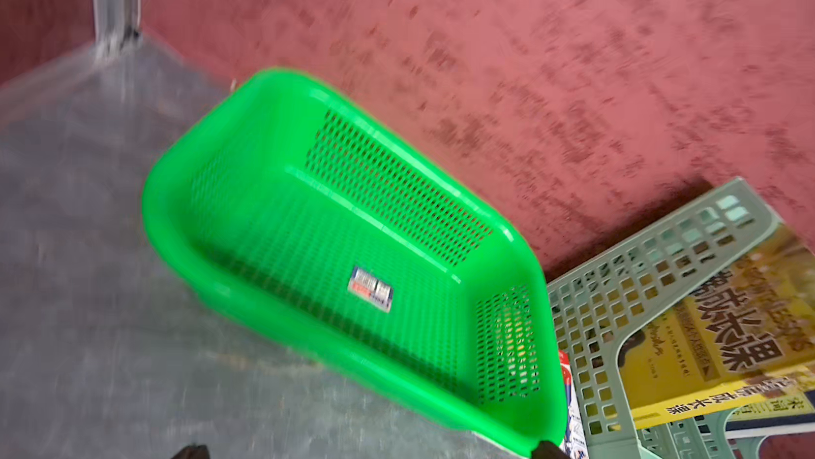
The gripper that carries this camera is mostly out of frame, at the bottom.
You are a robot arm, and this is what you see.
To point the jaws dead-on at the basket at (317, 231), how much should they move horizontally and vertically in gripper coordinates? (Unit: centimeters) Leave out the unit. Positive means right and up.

-5.9, -4.8

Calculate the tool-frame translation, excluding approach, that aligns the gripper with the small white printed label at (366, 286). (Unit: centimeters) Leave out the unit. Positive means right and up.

-0.2, -10.1

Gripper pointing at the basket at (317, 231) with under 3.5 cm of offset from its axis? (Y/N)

N

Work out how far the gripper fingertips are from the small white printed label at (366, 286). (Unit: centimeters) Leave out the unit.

29.0

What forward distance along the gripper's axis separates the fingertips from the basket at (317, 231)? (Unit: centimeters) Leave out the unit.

30.1

